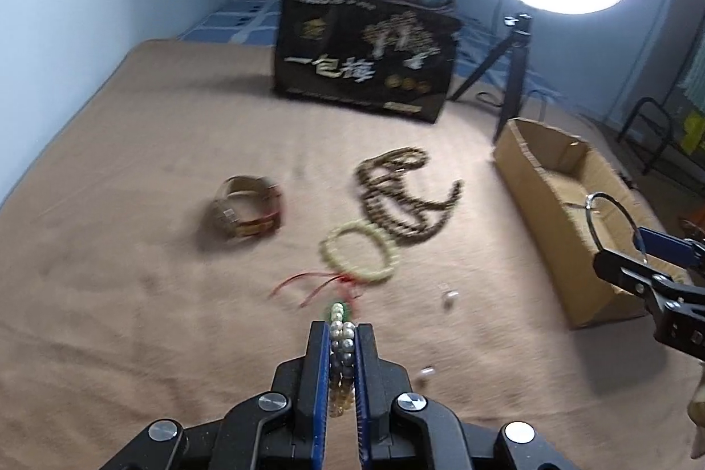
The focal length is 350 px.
Sliding the brown-strapped watch straight sideways out of the frame, which way is the shorter trip, left or right?
Options: right | left
left
Of two statements, 'the brown-strapped watch is left of the centre' and 'the brown-strapped watch is right of the centre', which is false, the second or the first?
Options: the second | the first
the second
